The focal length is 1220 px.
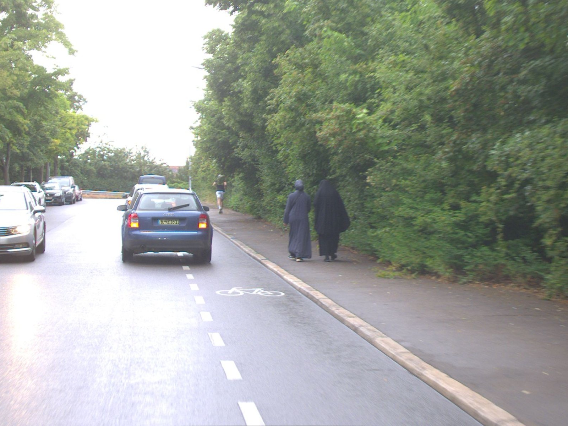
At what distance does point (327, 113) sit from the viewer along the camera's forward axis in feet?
73.3

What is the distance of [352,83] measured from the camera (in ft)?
79.3

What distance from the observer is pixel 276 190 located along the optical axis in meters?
38.1

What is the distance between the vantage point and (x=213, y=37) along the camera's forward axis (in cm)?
3950

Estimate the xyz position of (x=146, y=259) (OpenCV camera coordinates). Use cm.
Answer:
(-266, 89, 2344)

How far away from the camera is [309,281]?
1833 centimetres

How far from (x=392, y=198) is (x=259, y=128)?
1688 cm

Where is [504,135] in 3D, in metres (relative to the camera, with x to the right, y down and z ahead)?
(3.37, -1.18, 18.66)

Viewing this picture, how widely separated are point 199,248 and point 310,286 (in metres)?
4.91

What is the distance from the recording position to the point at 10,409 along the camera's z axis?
8330mm

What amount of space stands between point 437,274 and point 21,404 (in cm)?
1197

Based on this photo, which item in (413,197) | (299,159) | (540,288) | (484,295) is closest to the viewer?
(484,295)

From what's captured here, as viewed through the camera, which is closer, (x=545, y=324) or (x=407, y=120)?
(x=545, y=324)

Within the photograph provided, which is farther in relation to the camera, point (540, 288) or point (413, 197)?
point (413, 197)

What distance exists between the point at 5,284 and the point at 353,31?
412 inches

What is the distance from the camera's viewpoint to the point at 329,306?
50.8 feet

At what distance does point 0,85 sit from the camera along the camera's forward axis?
162 ft

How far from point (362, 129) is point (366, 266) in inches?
96.6

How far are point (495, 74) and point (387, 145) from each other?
9.76 ft

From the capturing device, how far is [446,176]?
19549 millimetres

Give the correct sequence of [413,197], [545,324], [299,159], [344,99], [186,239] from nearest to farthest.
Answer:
[545,324]
[413,197]
[186,239]
[344,99]
[299,159]

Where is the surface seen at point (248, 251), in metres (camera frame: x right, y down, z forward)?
(-0.79, 0.85, 26.94)

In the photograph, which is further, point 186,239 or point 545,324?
point 186,239
